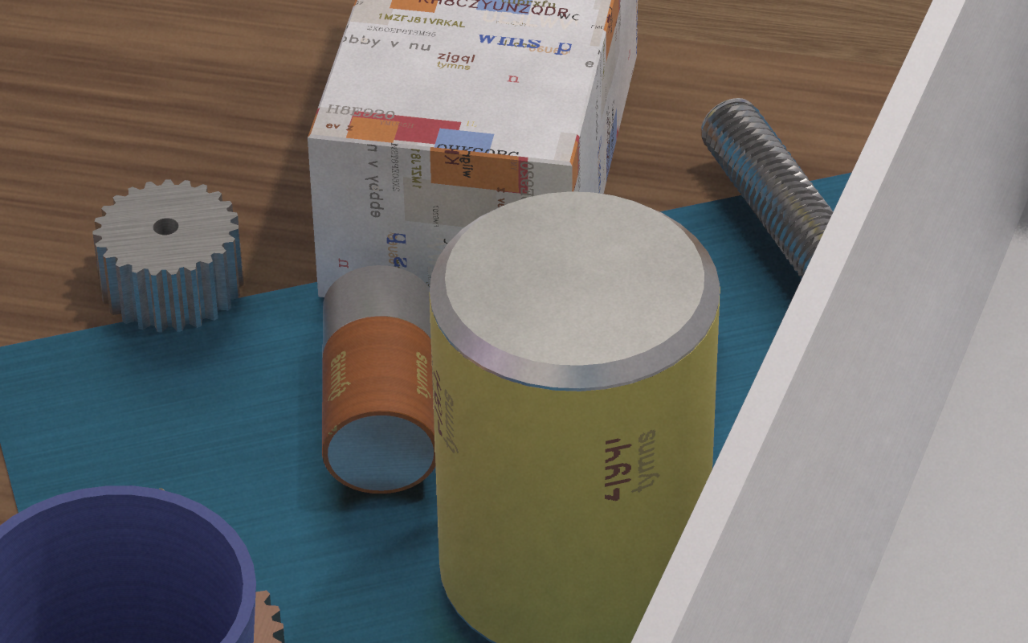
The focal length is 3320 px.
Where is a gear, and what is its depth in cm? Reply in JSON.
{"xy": [169, 255], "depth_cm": 98.1}
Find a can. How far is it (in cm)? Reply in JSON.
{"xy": [569, 412], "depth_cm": 82.4}
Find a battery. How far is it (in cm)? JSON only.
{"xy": [377, 380], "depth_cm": 92.6}
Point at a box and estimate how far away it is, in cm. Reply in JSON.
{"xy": [460, 120], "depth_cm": 96.2}
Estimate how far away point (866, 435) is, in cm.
84.0
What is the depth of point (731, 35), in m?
2.27
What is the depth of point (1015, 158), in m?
0.98
